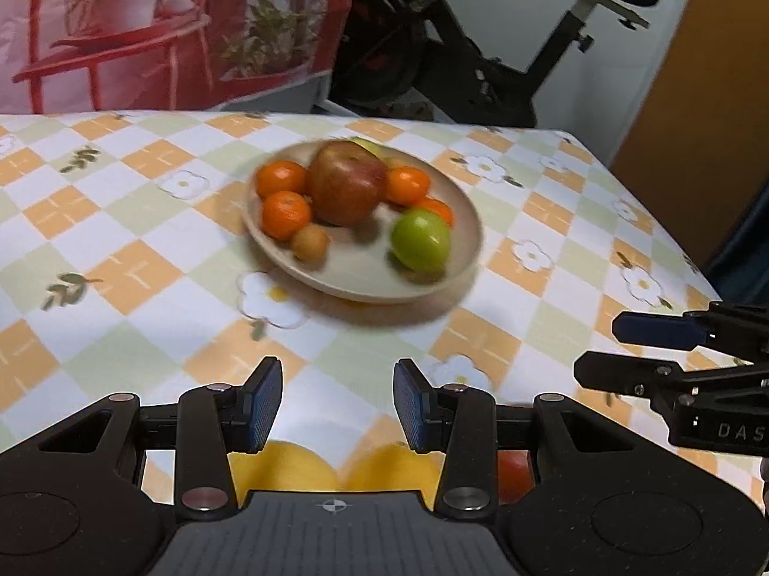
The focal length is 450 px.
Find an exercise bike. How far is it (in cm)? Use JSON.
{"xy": [389, 53], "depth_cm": 128.7}
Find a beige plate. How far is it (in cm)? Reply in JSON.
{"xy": [359, 270], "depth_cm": 32.9}
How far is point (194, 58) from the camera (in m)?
0.900
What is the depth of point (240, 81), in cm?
106.6
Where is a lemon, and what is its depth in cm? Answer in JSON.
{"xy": [283, 465], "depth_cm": 17.5}
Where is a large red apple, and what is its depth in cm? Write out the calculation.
Position in the image: (345, 177)
Endpoints: (326, 222), (363, 148)
Apparent size = √((363 − 326)² + (222 − 148)²) = 83 px
Actual size ≈ 6.4 cm
Depth = focal length × actual size ÷ apparent size = 450 × 6.4 ÷ 83 = 34.7 cm
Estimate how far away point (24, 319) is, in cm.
24.8
